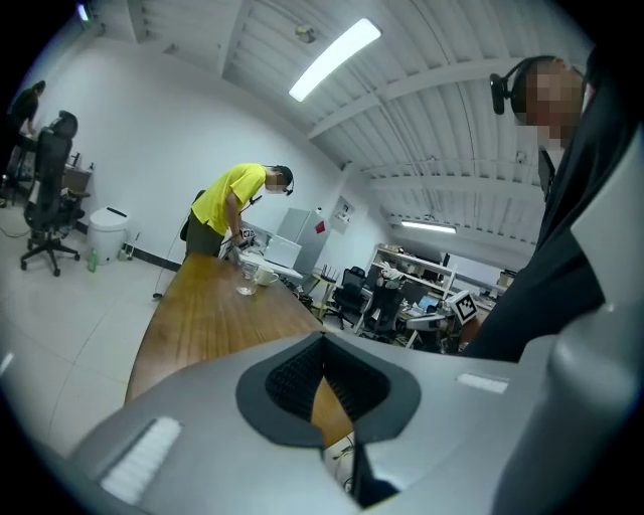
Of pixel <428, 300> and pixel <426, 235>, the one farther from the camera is pixel <426, 235>.
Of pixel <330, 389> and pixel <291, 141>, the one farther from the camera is pixel <291, 141>.
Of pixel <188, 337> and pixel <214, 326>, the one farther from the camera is pixel <214, 326>.
